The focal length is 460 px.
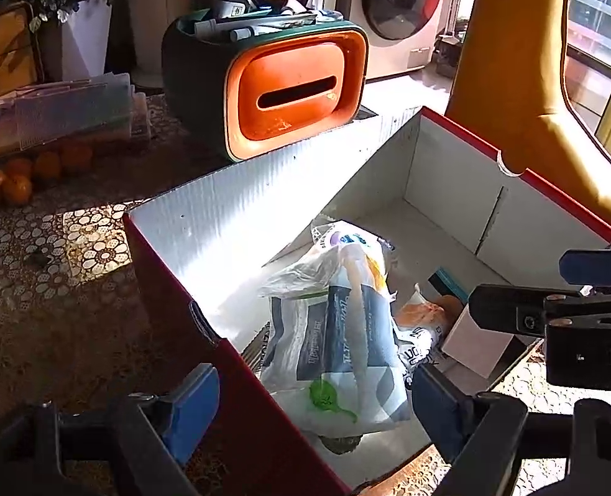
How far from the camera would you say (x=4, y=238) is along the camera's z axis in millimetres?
395

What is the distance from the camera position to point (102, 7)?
4.597 feet

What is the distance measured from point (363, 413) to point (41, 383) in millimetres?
233

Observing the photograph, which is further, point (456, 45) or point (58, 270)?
point (456, 45)

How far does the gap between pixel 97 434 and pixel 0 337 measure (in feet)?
1.021

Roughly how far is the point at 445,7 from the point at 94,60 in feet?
5.328

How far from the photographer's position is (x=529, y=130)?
62.6cm

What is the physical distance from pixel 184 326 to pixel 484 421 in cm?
19.1

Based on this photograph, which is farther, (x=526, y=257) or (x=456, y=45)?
(x=456, y=45)

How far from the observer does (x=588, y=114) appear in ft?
6.922

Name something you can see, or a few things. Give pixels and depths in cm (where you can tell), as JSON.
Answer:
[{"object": "red cardboard box", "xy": [558, 194], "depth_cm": 31.8}, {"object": "clear plastic case", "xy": [72, 114]}, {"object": "pale pink card box", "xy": [477, 344], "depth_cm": 31.6}, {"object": "orange-and-green organiser", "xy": [284, 102], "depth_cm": 45.6}, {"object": "blue logo", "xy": [350, 238]}, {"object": "orange snack packet", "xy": [424, 316], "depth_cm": 34.2}]

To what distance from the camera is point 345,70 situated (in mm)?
485

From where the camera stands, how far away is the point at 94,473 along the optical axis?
24.6cm

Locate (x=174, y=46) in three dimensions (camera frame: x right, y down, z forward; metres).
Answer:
(-0.135, -0.208, 0.435)

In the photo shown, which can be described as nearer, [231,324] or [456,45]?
[231,324]

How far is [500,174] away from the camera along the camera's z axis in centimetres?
35.6

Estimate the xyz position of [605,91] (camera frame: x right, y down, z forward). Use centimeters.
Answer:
(161.1, -86.0, 203.9)

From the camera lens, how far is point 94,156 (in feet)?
1.602
